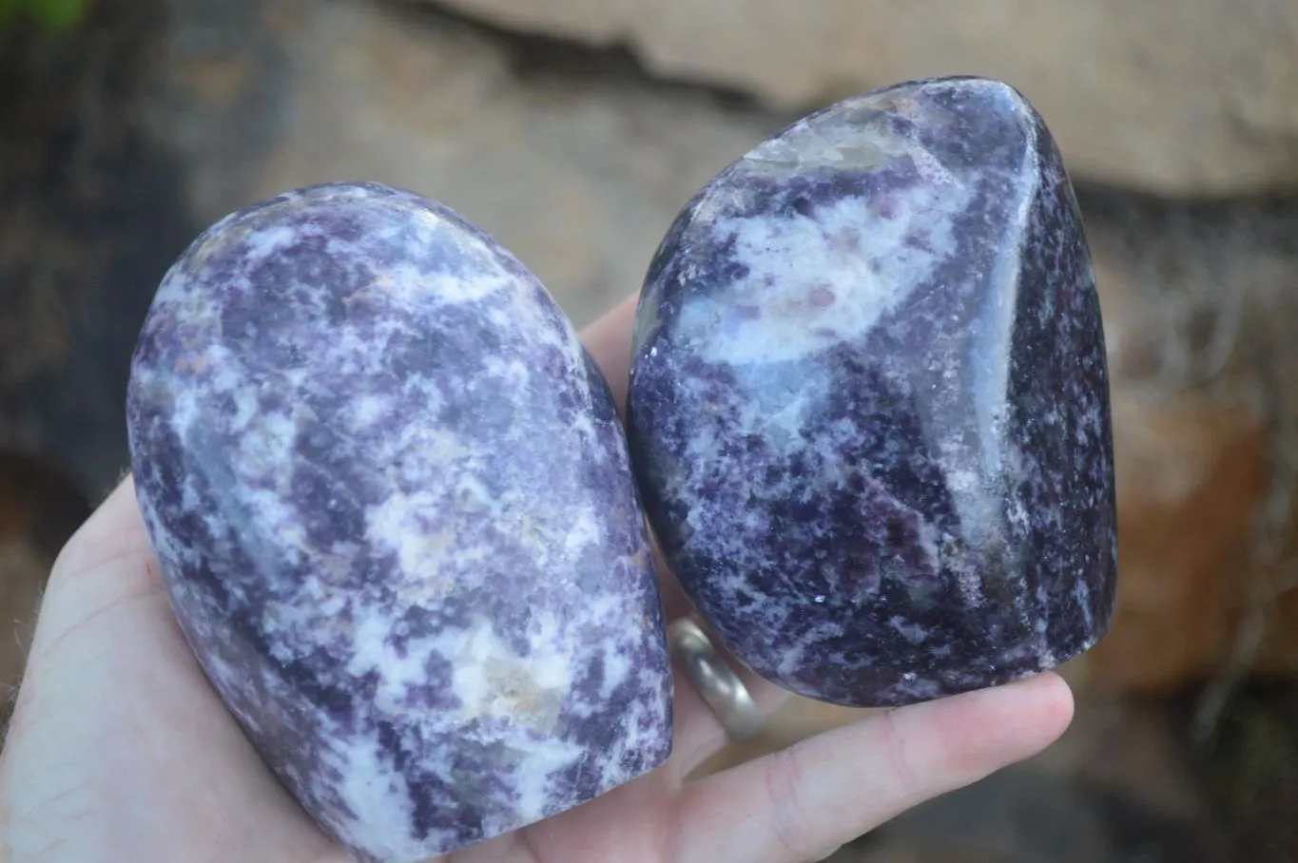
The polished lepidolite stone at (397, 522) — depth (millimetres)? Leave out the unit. 243
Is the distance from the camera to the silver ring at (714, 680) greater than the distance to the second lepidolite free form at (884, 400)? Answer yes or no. yes
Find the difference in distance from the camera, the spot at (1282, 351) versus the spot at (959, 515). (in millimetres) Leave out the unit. 148
